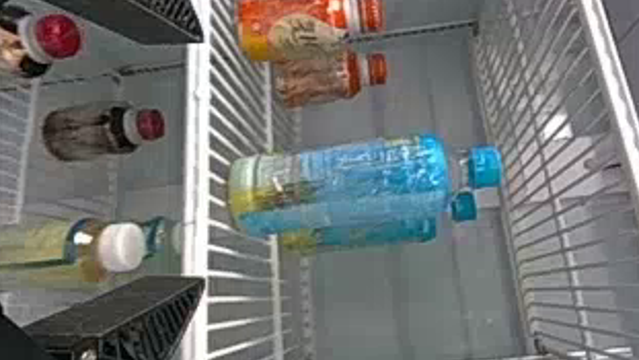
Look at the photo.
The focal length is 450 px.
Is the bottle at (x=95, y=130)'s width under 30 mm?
nope
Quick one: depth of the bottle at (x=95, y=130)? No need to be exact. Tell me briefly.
From the viewpoint of this photo, the bottle at (x=95, y=130) is 513 mm away.
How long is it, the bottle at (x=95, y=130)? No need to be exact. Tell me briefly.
The overall length of the bottle at (x=95, y=130) works out to 137 mm.
